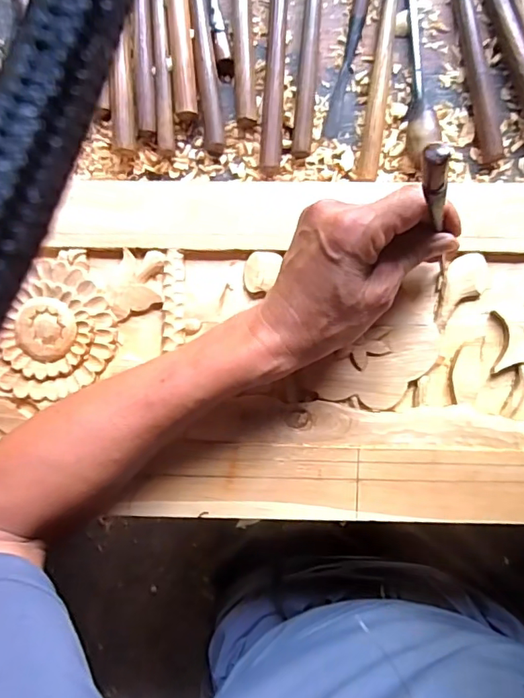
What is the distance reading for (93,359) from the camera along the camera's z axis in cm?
39.4

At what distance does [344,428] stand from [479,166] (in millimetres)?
254

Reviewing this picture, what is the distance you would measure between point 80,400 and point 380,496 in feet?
0.742

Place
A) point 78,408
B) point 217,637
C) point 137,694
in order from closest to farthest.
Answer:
point 78,408, point 217,637, point 137,694

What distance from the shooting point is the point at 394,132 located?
434 millimetres

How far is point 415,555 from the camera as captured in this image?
21.27 inches

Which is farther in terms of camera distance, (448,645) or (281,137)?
(281,137)

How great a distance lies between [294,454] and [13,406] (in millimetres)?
219

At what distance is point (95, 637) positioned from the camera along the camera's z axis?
0.895 metres

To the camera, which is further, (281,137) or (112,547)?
(112,547)

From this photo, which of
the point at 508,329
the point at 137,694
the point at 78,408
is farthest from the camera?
the point at 137,694

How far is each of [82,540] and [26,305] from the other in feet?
2.193

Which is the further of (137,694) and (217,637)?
(137,694)

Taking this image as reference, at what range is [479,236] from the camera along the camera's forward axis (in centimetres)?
37.2

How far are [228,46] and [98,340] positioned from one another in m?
0.270

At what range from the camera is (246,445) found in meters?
0.384

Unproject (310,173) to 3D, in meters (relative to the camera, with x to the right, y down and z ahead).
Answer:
(0.042, -0.149, 0.439)

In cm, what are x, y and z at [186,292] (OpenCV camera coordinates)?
(-5.7, -4.2, 39.1)

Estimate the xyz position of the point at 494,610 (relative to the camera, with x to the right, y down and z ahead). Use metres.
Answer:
(0.232, 0.261, 0.487)

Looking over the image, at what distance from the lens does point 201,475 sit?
387 millimetres

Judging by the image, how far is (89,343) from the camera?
395mm

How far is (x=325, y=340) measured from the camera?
0.317 meters

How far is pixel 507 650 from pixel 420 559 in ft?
0.467
